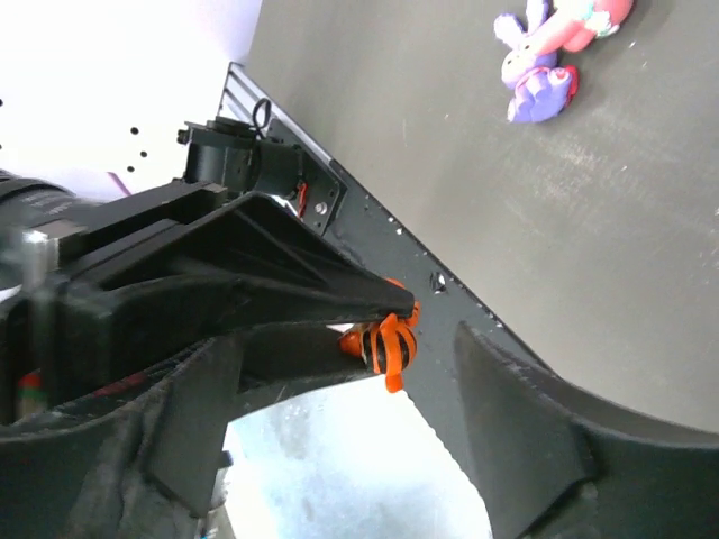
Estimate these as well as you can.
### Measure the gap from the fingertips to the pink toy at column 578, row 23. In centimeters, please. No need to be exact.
About 23 centimeters.

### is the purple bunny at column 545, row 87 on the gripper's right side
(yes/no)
Yes.

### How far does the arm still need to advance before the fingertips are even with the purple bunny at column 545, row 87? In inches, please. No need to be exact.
About 7 inches.

